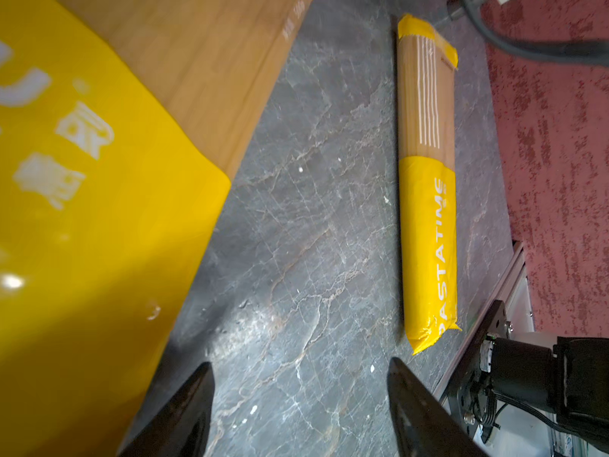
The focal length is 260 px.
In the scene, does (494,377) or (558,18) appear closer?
(494,377)

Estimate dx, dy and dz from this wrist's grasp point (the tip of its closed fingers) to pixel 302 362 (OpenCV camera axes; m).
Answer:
(0.000, 0.024, 0.059)

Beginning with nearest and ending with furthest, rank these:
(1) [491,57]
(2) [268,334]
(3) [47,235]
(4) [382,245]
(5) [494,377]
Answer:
1. (3) [47,235]
2. (2) [268,334]
3. (4) [382,245]
4. (5) [494,377]
5. (1) [491,57]

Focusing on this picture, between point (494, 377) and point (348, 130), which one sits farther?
point (494, 377)

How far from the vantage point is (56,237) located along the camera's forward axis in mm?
68

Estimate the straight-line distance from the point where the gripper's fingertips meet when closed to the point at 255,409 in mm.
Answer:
58

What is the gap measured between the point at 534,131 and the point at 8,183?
2.170 feet

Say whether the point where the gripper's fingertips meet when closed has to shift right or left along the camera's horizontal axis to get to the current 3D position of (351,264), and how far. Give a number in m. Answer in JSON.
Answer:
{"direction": "right", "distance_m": 0.037}

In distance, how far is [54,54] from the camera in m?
0.069

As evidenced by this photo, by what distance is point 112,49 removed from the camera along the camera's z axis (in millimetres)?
79

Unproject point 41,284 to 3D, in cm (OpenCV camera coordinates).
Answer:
(-6.8, 1.3, 6.5)

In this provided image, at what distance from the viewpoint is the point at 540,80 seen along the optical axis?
1.476ft

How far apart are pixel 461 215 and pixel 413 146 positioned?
0.156 m

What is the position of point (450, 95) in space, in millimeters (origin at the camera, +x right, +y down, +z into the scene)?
(151, -129, 267)

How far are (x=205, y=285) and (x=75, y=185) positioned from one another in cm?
6.3

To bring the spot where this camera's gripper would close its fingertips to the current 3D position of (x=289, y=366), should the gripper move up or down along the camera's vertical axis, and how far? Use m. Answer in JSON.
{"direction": "down", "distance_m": 0.024}

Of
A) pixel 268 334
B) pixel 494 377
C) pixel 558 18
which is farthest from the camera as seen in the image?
pixel 558 18

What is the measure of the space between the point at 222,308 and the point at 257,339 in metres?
0.027

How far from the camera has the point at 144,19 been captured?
0.282ft

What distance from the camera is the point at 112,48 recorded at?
3.11 inches

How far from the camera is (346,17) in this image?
200 mm

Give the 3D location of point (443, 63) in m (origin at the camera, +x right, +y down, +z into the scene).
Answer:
(0.139, -0.154, 0.258)

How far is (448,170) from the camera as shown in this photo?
25.4 cm

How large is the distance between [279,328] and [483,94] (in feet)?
1.575

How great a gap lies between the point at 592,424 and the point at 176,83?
1.290 feet

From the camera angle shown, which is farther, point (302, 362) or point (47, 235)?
point (302, 362)

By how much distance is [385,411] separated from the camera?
0.205 metres
